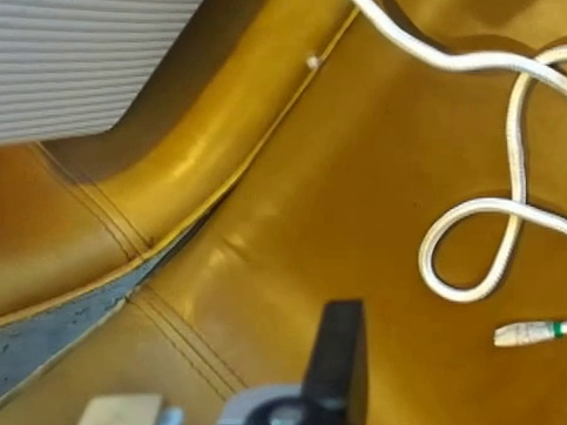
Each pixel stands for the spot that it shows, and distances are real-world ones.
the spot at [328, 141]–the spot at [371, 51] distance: 51 millimetres.
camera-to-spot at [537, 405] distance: 406 millimetres.
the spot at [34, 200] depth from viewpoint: 463 millimetres.
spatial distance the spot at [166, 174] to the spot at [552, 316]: 217 millimetres.
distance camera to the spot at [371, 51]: 423 millimetres.
